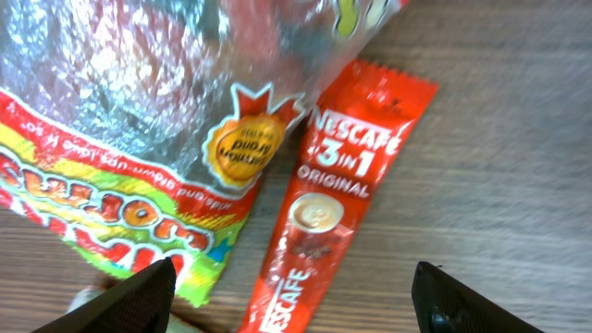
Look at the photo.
Of the two, the spot at column 493, row 200 and the spot at column 499, row 44, the farther is the spot at column 493, row 200.
The distance from the camera to the spot at column 291, row 226 is 11.5 cm.
The spot at column 524, row 136 and the spot at column 309, row 262 sit about 8.8 cm from each other.
The camera is separated from the spot at column 309, row 262 by 12.0 cm.
The spot at column 524, row 136 appears at a camera distance of 9.9 cm.
Along the camera's viewing axis, the spot at column 573, row 134 is 9.7 cm out.
The estimated depth of the spot at column 509, row 211 from the camera is 11.0 cm.
